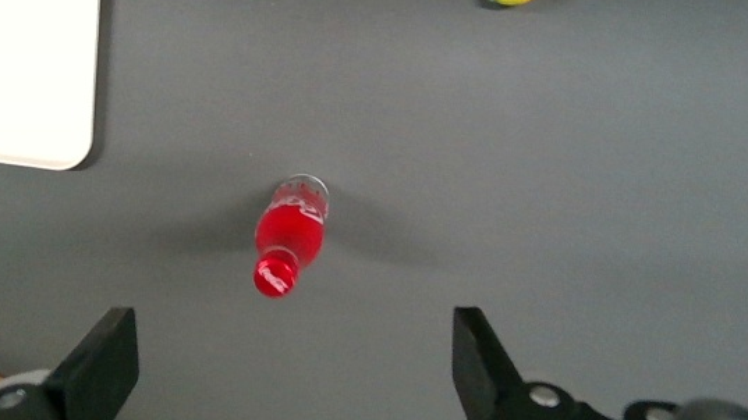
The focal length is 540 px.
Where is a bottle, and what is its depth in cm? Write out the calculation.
Location: (293, 221)
Opposite edges: (256, 227), (321, 244)
Size in pixels = sqrt((321 - 256)^2 + (244 - 227)^2) = 67 px
Physical size: about 5.0 cm
Depth = focal length * physical size / size in pixels = 540 * 5.0 / 67 = 40.3 cm
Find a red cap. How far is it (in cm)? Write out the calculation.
Location: (277, 264)
Opposite edges: (276, 251), (276, 296)
Size in pixels = 296 - 251 = 45 px
Physical size: about 3.0 cm
Depth = focal length * physical size / size in pixels = 540 * 3.0 / 45 = 36.0 cm
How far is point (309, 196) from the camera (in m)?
0.460
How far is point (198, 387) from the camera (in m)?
0.554
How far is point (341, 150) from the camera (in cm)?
51.3
